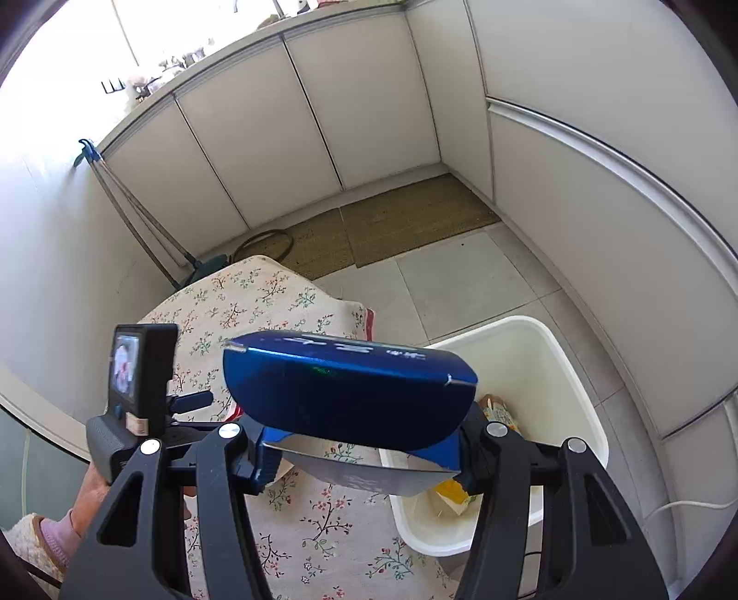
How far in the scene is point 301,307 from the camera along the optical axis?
43.4cm

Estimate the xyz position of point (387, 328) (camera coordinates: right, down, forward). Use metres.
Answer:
(0.057, 0.055, 0.681)

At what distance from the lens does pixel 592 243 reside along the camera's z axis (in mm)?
375

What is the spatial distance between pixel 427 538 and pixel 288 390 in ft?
0.84

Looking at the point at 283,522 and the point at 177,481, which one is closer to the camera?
the point at 177,481

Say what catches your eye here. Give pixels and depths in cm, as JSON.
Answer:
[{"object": "glossy blue cardboard box", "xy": [346, 393], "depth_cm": 6.0}, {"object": "white plastic bin", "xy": [544, 351], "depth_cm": 28.2}]

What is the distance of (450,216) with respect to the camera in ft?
2.87

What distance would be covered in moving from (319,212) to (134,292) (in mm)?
781

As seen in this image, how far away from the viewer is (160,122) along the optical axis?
62.9cm

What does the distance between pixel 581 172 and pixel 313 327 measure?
0.51 meters

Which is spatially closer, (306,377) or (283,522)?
(306,377)

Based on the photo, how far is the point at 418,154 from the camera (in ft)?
3.12

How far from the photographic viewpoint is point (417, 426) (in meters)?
0.06

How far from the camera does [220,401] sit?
351 mm

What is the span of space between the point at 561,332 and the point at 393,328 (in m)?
0.40

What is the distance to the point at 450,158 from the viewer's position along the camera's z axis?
886 mm

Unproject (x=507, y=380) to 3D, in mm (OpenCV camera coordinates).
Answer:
(209, 109, 367)

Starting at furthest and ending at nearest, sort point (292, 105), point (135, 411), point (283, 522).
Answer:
point (292, 105) → point (283, 522) → point (135, 411)
